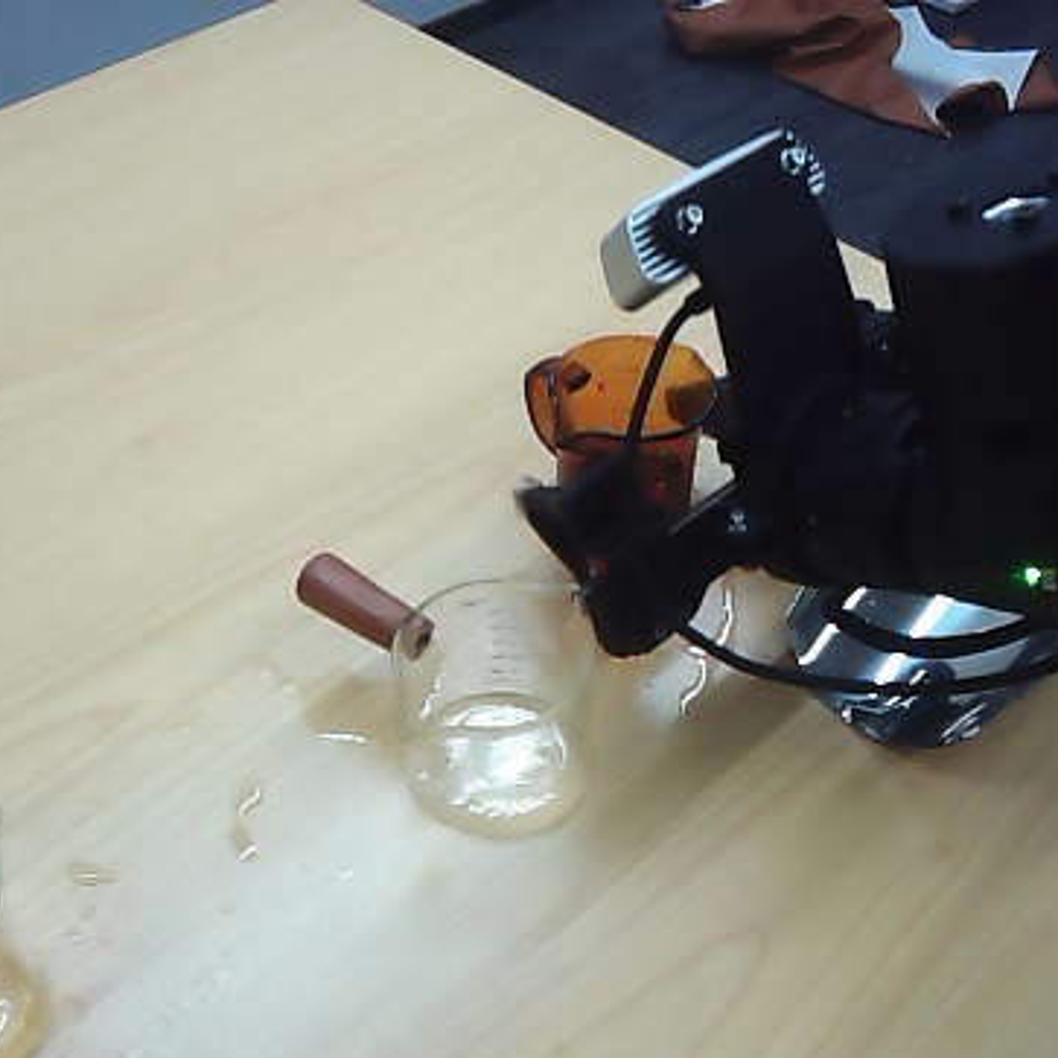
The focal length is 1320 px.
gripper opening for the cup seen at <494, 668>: 61 mm
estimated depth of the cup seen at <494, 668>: 452 mm
